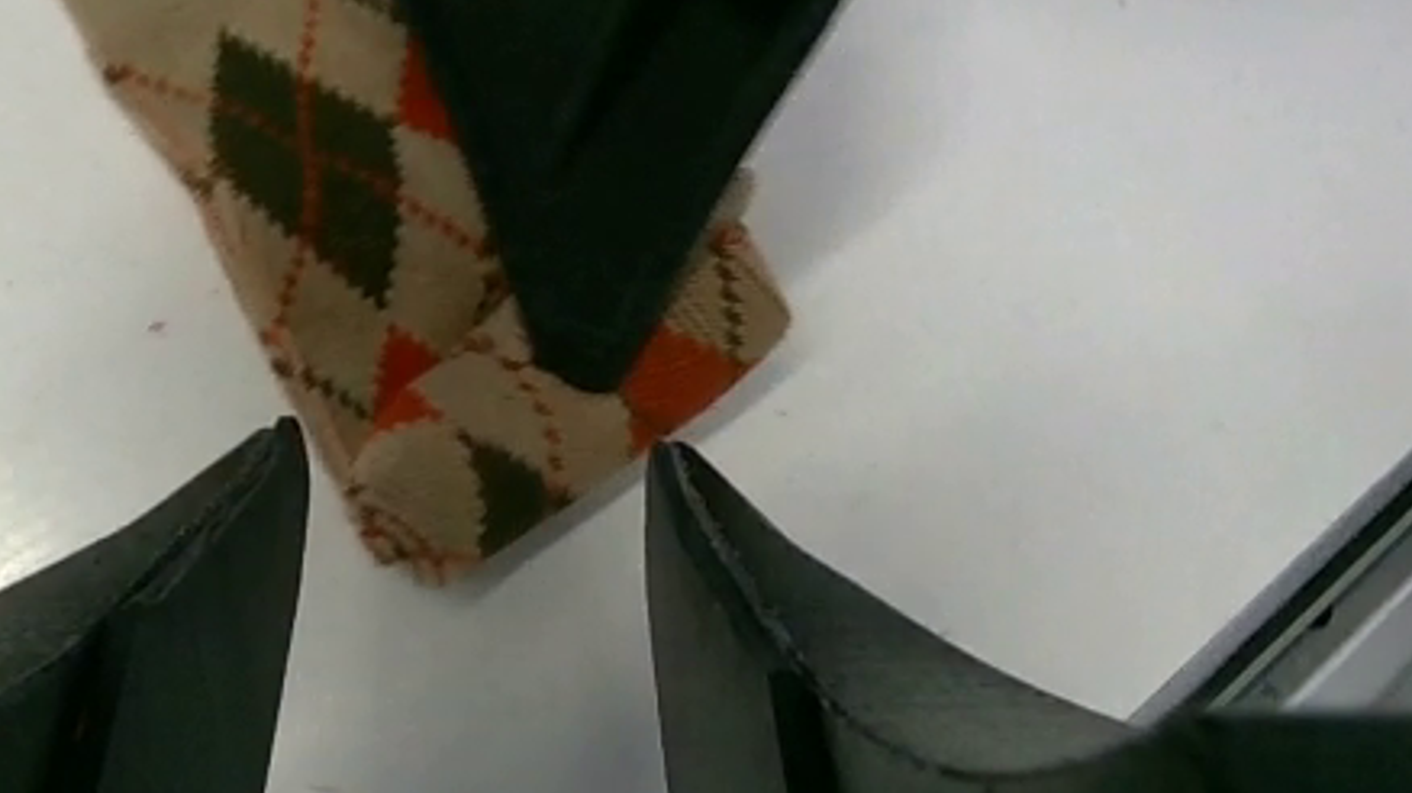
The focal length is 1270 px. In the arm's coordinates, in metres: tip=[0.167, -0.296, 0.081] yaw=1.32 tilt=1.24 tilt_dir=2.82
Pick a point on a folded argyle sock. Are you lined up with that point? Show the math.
Folded argyle sock: pixel (301, 159)
Where the gripper would land if lowered straight down: (417, 537)
Error right in the image ≈ -0.023 m
Error up in the image ≈ 0.061 m
Image right, in the arm's axes = (cos(yaw), sin(yaw)) = (cos(1.32), sin(1.32)) = (0.248, 0.969)
Image up, in the arm's axes = (-sin(yaw), cos(yaw)) = (-0.969, 0.248)
Move = error right × image right + error up × image up = -0.023 × (0.248, 0.969) + 0.061 × (-0.969, 0.248) = (-0.065, -0.007) m
New position = tip + move = (0.167, -0.296) + (-0.065, -0.007) = (0.102, -0.303) m
Distance to move = √((-0.065)² + (-0.007)²) = 0.065 m
Lined up (within 0.02 m)? 0.065 ≥ 0.02, so no
